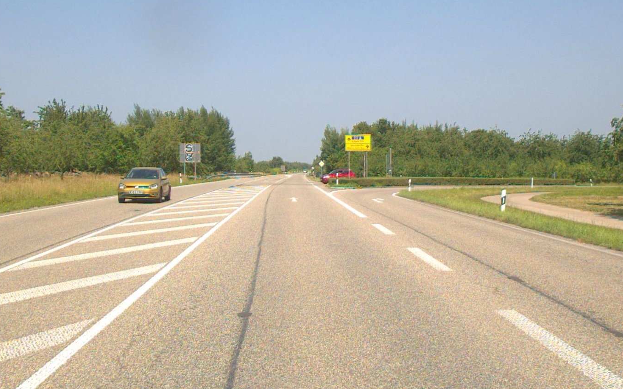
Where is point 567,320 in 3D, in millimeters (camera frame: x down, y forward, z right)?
(1223, 7682, 2618)

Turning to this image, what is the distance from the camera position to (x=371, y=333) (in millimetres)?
6930

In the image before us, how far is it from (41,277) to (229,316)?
3.70 metres

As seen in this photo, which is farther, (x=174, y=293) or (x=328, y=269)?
(x=328, y=269)

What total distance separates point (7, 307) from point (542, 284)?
6.62m

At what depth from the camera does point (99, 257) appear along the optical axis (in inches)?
480

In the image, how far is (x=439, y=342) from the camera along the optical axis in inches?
259

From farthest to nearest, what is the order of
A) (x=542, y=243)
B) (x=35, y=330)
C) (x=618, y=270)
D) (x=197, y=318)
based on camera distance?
(x=542, y=243) > (x=618, y=270) > (x=197, y=318) > (x=35, y=330)

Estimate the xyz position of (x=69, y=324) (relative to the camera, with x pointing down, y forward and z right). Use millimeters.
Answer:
(1191, 7188, -2329)

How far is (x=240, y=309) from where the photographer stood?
7969mm

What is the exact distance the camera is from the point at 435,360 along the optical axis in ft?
19.6

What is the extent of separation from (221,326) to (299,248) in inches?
267

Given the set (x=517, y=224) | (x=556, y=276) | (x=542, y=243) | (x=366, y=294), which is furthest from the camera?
(x=517, y=224)

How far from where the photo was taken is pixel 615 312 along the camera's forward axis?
809 cm

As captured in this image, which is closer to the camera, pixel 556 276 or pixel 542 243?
pixel 556 276

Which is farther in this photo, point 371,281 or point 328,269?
point 328,269

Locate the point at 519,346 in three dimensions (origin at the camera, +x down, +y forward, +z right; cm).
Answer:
(126, 656, 182)

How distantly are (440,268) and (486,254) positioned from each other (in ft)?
6.98

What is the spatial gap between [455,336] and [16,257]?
824 cm

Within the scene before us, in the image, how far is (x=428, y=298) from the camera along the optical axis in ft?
29.2

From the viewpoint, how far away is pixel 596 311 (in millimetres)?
8173

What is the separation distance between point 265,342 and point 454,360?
5.34 feet

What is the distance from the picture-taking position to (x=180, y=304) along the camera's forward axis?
8.25m
